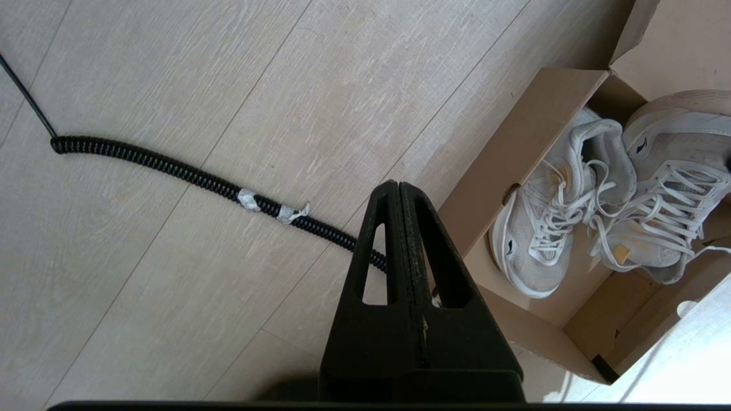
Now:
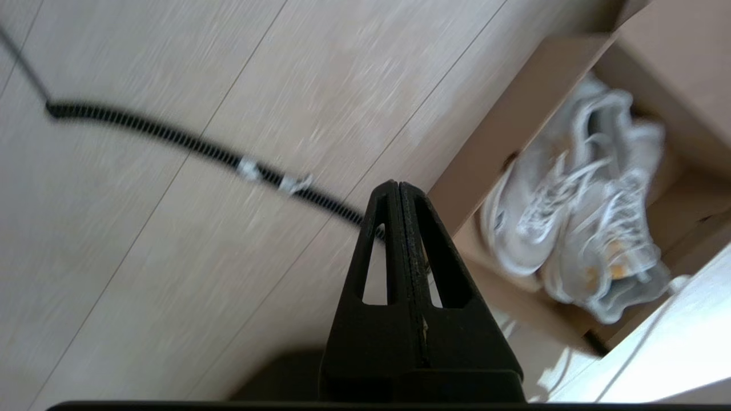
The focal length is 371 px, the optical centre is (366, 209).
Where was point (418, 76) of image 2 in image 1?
[414, 108]
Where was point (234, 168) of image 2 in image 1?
[233, 198]
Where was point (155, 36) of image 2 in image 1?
[158, 72]
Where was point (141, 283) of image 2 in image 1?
[141, 310]
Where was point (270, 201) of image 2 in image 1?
[269, 229]
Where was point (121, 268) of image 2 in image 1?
[121, 295]
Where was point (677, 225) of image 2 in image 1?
hidden
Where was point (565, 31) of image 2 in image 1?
[558, 65]
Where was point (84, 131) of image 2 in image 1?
[87, 162]
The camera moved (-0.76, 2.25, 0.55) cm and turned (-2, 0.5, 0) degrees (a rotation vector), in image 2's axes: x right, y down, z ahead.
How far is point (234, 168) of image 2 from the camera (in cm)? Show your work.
In image 1: (233, 198)
Lens distortion: small
Corrected for the turn = (233, 198) rotated by (2, -0.5, 0) degrees = (229, 185)
Parallax in y = 185 − 168 = 17 px
Pixels from centre = 185 − 209 = -24 px
Depth = (focal length × move down − pixels from centre × move ahead) / parallax = (371 × 2.25 − (-24) × 0.55) / 17 = (834.75 − (-13.2)) / 17 = 847.95 / 17 = 49.9 cm
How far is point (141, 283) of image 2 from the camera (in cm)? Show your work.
In image 1: (141, 310)
Lens distortion: small
Corrected for the turn = (141, 310) rotated by (2, -0.5, 0) degrees = (139, 297)
Parallax in y = 297 − 283 = 14 px
Pixels from centre = 297 − 209 = 88 px
Depth = (focal length × move down − pixels from centre × move ahead) / parallax = (371 × 2.25 − 88 × 0.55) / 14 = (834.75 − 48.4) / 14 = 786.35 / 14 = 56.2 cm
